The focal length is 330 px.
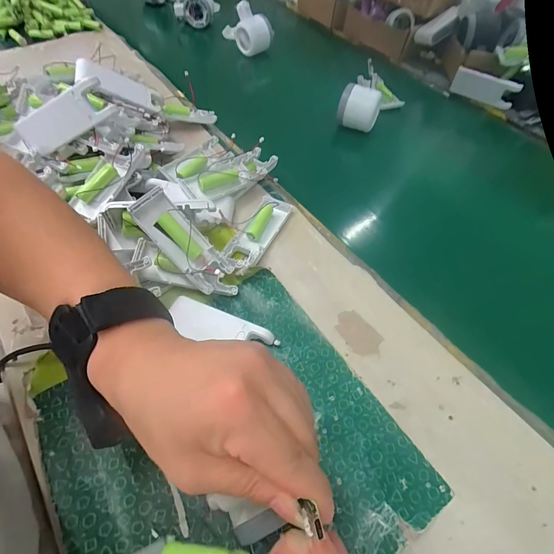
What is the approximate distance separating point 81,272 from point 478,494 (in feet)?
1.033

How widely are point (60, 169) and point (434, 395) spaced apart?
44.1 cm

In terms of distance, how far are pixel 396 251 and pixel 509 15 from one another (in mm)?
542

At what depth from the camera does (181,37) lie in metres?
0.828

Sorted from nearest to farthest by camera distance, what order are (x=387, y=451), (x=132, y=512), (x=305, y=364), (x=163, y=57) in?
(x=132, y=512), (x=387, y=451), (x=305, y=364), (x=163, y=57)

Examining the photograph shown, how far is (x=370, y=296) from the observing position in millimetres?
340

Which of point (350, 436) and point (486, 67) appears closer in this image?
point (350, 436)

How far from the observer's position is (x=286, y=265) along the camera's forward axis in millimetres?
357

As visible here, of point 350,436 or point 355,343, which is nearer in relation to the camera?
point 350,436

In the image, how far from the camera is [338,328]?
12.43 inches

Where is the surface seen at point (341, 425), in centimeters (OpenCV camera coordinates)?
(5.3, 12.2, 27.0)

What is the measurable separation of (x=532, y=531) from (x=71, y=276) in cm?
35.2

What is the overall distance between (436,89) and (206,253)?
1.994ft

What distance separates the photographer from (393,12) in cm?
62.7

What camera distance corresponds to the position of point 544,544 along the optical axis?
0.229 m

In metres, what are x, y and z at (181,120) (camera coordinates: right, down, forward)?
(-0.141, -0.233, 0.486)

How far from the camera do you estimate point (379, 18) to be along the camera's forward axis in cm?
63.0

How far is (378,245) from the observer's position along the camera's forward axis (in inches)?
39.62

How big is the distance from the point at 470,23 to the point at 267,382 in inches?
28.18

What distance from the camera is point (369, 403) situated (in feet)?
0.913

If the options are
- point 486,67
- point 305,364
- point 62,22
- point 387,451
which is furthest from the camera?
point 62,22

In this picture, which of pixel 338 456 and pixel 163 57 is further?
pixel 163 57

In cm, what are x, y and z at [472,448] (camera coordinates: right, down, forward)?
(15.6, 13.7, 26.1)
